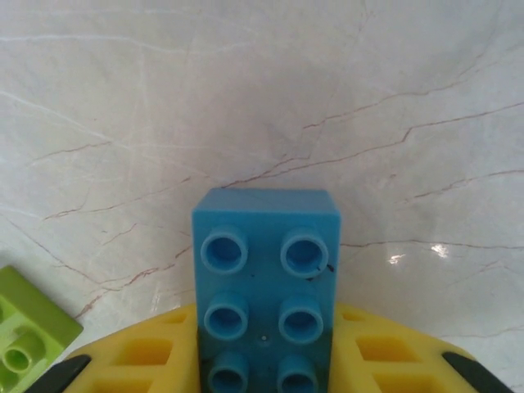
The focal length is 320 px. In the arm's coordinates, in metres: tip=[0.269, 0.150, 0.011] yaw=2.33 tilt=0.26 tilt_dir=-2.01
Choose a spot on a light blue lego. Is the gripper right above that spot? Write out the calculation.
Light blue lego: at (266, 270)
Spot straight below the gripper: (263, 318)
Error right in the image ~ 0.002 m
Error up in the image ~ 0.024 m
Image right, in the arm's axes = (cos(yaw), sin(yaw)) = (cos(2.33), sin(2.33)) = (-0.688, 0.725)
Image up, in the arm's axes = (-sin(yaw), cos(yaw)) = (-0.725, -0.688)
Move = error right * image right + error up * image up = 0.002 * (-0.688, 0.725) + 0.024 * (-0.725, -0.688) = (-0.019, -0.015) m
New position = tip + move = (0.269, 0.150) + (-0.019, -0.015) = (0.250, 0.135) m
Distance to move = sqrt((-0.019)**2 + (-0.015)**2) = 0.024 m
Lined up (within 0.02 m)? 0.024 >= 0.02, so no
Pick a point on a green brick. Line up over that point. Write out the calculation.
Green brick: at (24, 344)
Spot straight below the gripper: (263, 318)
Error right in the image ~ -0.070 m
Error up in the image ~ -0.007 m
Image right, in the arm's axes = (cos(yaw), sin(yaw)) = (cos(2.33), sin(2.33)) = (-0.688, 0.725)
Image up, in the arm's axes = (-sin(yaw), cos(yaw)) = (-0.725, -0.688)
Move = error right * image right + error up * image up = -0.070 * (-0.688, 0.725) + (-0.007) * (-0.725, -0.688) = (0.053, -0.046) m
New position = tip + move = (0.269, 0.150) + (0.053, -0.046) = (0.322, 0.104) m
Distance to move = sqrt(0.053**2 + (-0.046)**2) = 0.070 m
Lined up before moving (within 0.02 m)? 0.070 >= 0.02, so no
